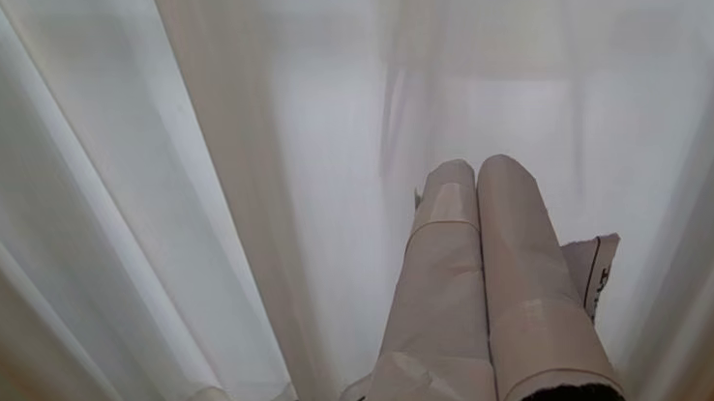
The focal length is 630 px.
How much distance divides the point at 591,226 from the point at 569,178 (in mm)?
100

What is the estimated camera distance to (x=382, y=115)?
69.8 cm

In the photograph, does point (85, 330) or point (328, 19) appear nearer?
point (328, 19)

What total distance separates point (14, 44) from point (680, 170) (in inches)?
30.22

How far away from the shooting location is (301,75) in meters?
0.658

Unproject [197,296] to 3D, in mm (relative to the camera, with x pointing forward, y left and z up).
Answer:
(922, 227, -140)

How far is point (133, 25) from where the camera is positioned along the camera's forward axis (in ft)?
2.035

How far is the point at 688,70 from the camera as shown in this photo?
0.666m

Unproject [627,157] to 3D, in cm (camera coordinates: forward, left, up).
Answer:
(77.4, -34.7, 5.6)

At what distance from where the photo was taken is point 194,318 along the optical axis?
3.148ft

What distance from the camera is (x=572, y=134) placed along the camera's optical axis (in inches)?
29.92

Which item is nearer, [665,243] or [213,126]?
[213,126]

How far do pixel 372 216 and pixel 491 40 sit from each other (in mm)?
276

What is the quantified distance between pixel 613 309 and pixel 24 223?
90.5 cm

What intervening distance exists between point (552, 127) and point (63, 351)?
28.37 inches

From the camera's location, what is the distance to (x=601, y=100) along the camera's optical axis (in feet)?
2.346

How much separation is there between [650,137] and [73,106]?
26.02 inches

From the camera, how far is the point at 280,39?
0.627m

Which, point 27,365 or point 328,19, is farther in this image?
point 27,365

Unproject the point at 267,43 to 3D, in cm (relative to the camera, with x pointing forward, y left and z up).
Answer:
(62.8, 8.7, 15.2)

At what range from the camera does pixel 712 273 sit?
2.513 ft
